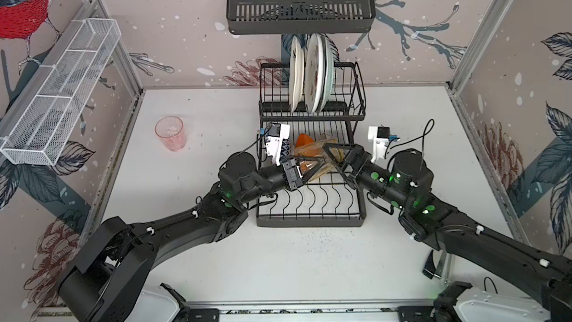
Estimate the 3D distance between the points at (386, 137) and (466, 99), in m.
0.701
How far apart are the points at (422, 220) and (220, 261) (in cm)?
50.6
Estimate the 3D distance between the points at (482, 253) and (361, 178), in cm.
24.5
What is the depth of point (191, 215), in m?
0.575
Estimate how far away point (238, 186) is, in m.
0.624
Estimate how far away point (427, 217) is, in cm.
61.0
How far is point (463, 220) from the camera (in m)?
0.578
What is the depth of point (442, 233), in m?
0.576
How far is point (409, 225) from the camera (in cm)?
61.5
